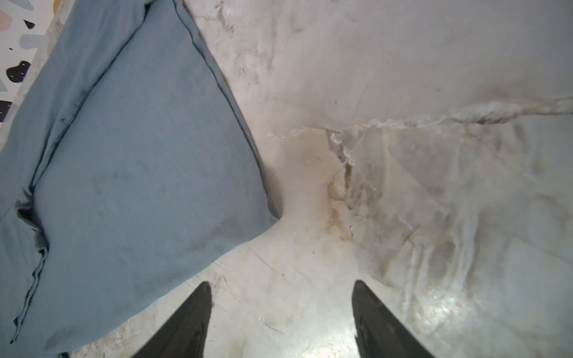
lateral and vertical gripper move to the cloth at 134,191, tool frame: Left by 0.159 m, down by 0.025 m.
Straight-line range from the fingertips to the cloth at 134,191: 0.206 m.
